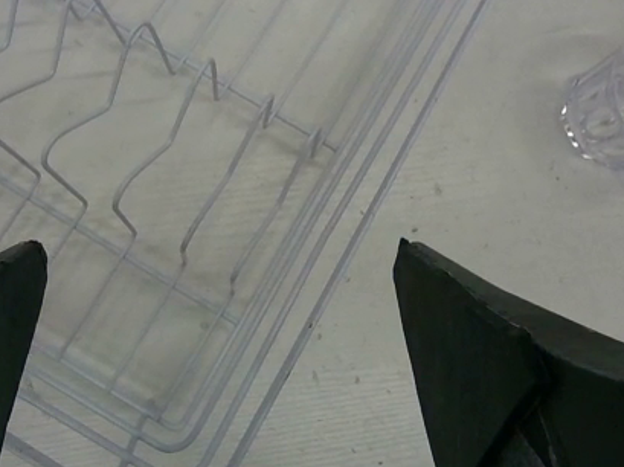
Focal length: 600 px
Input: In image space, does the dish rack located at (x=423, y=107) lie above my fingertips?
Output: Yes.
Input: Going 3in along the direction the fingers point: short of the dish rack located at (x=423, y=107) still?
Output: yes
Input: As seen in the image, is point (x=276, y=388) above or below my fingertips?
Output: Point (x=276, y=388) appears below the fingertips in the image.
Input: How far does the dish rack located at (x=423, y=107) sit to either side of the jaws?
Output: My estimate is 4.6in to the right.
